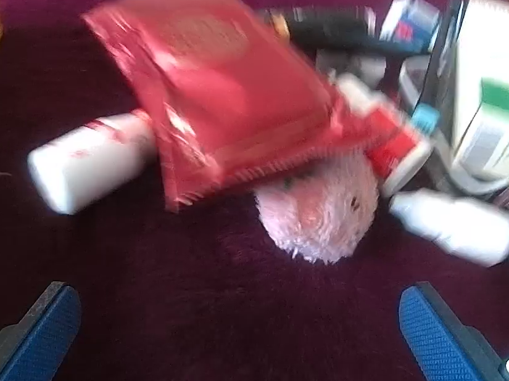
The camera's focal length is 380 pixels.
Claim one: the small white bottle at x=475, y=230 sits left of the pink plush. Claim two: the small white bottle at x=475, y=230 sits right of the pink plush. Which claim is false, the second claim or the first claim?
A: the second claim B: the first claim
B
If your gaze crosses the photo side to side and lands on the small white bottle at x=475, y=230 earlier than the pink plush, which edge is it heading toward, right or left?
A: right B: left
B
